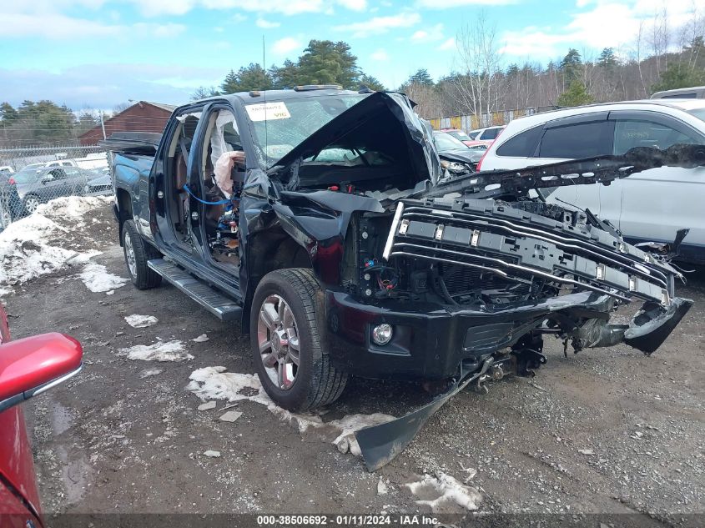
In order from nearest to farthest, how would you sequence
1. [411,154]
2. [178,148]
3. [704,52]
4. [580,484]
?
[580,484] → [411,154] → [178,148] → [704,52]

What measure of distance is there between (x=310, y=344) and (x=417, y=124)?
66.7 inches

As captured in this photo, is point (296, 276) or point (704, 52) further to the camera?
point (704, 52)

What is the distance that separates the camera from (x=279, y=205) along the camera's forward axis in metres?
3.35

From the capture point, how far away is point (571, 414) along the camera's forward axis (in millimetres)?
3355

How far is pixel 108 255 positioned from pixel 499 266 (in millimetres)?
8081

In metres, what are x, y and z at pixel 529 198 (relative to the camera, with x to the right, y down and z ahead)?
(1.14, -0.42, 3.48)

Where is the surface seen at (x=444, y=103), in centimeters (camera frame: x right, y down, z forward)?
(707, -1241, 4153)

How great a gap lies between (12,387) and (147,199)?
4.69 meters

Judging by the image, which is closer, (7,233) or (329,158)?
(329,158)

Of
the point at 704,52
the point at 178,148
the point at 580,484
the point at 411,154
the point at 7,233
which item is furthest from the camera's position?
the point at 704,52

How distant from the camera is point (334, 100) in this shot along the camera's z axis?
456 cm

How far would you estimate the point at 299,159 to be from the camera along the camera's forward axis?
11.5 feet

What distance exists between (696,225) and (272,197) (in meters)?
4.23

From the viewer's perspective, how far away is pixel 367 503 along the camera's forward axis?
8.61 feet

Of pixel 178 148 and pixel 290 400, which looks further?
pixel 178 148

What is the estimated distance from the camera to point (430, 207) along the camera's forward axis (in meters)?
2.71

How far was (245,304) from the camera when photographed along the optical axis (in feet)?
12.6

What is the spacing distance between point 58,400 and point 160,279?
286 cm

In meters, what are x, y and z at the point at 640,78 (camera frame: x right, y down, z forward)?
(18.00, -11.58, 33.69)

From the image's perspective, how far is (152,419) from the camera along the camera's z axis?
3.54m

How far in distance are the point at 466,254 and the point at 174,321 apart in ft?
12.5

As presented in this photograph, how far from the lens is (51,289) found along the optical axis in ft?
23.7
